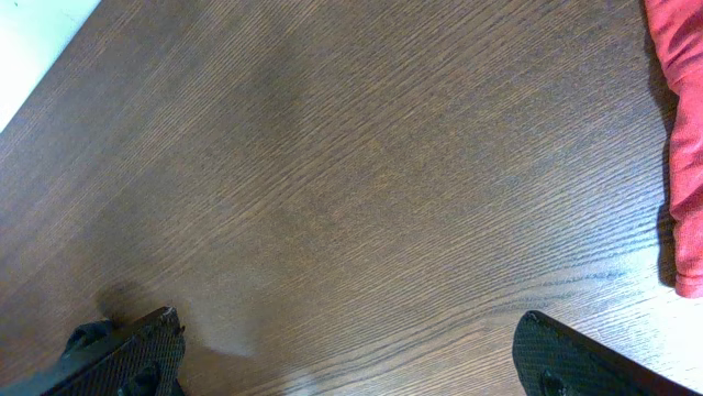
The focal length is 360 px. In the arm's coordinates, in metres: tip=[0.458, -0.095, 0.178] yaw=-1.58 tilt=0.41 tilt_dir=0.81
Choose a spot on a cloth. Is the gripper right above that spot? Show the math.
Cloth: pixel (674, 23)
Where the gripper would land: (423, 207)
Gap right in the picture ~ 0.136 m
Gap up in the picture ~ 0.114 m
Picture right, in the arm's axes = (cos(yaw), sin(yaw)) = (cos(-1.58), sin(-1.58)) = (-0.009, -1.000)
Picture up, in the arm's axes = (-sin(yaw), cos(yaw)) = (1.000, -0.009)
Move = gap right * picture right + gap up * picture up = 0.136 * (-0.009, -1.000) + 0.114 * (1.000, -0.009) = (0.113, -0.137) m
Target = tip + move = (0.458, -0.095) + (0.113, -0.137) = (0.571, -0.232) m
Distance to move = sqrt(0.113**2 + (-0.137)**2) = 0.178 m
Lined up (within 0.02 m)? 0.178 >= 0.02, so no
